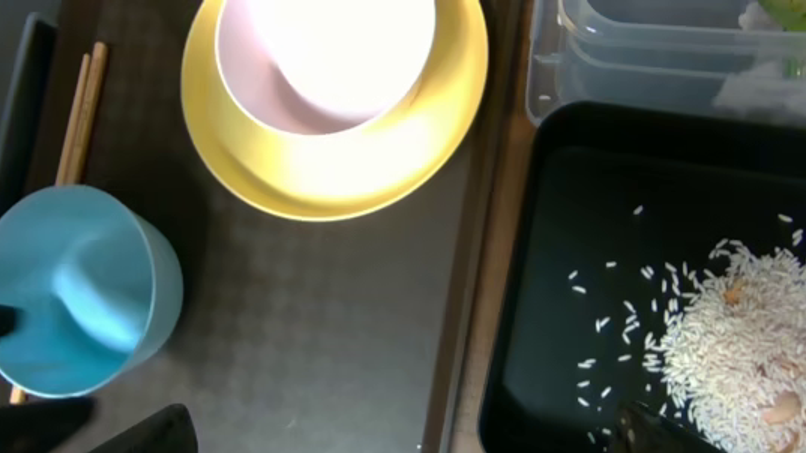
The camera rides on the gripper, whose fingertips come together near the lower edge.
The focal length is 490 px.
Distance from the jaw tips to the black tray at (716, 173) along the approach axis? 18.8 cm.
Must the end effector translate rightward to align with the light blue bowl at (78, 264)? No.
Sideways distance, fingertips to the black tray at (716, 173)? Right: 17.4 cm.
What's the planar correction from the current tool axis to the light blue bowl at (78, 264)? Left: 21.2 cm, then down: 6.1 cm.
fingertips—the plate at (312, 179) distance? 22.7 cm.
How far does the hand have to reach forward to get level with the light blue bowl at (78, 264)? 22.2 cm.
